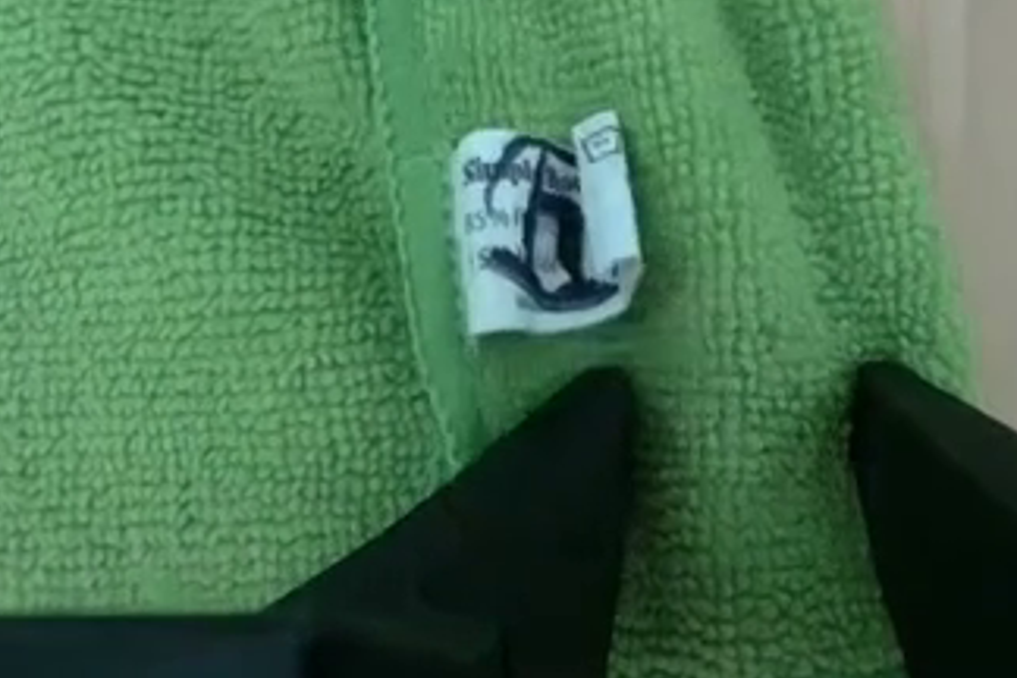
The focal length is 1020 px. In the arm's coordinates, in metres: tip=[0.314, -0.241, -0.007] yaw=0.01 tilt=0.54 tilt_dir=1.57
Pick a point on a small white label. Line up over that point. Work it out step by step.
Small white label: at (544, 230)
Spot straight below the gripper: (733, 414)
Gap right in the picture ≈ -0.020 m
Gap up in the picture ≈ 0.018 m
Picture right, in the arm's axes = (cos(yaw), sin(yaw)) = (cos(0.01), sin(0.01)) = (1.000, 0.010)
Picture up, in the arm's axes = (-sin(yaw), cos(yaw)) = (-0.010, 1.000)
Move = gap right * picture right + gap up * picture up = -0.020 * (1.000, 0.010) + 0.018 * (-0.010, 1.000) = (-0.020, 0.018) m
New position = tip + move = (0.314, -0.241) + (-0.020, 0.018) = (0.294, -0.223) m
Length of the move = sqrt((-0.020)^2 + 0.018^2) = 0.027 m
Lined up before moving (within 0.02 m)? 0.027 >= 0.02, so no
